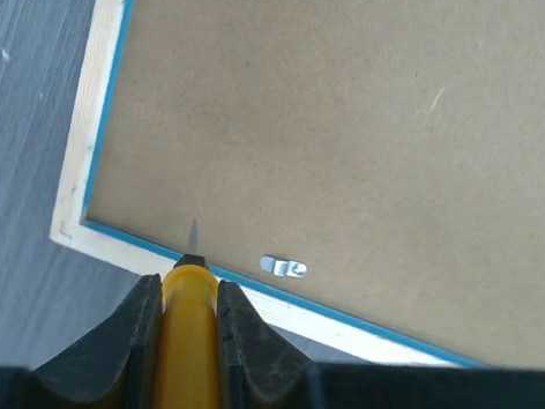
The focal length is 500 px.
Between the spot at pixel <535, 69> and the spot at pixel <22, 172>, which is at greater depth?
Depth comparison of the spot at pixel <535, 69> and the spot at pixel <22, 172>: the farther is the spot at pixel <22, 172>.
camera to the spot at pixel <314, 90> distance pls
The image puts the spot at pixel <314, 90> at a depth of 22.9cm.
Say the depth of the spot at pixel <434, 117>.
In this image, the depth of the spot at pixel <434, 117> is roughly 22.8cm.
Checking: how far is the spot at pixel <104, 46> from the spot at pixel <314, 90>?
The distance separating the spot at pixel <104, 46> and the spot at pixel <314, 90> is roughly 9.9cm.
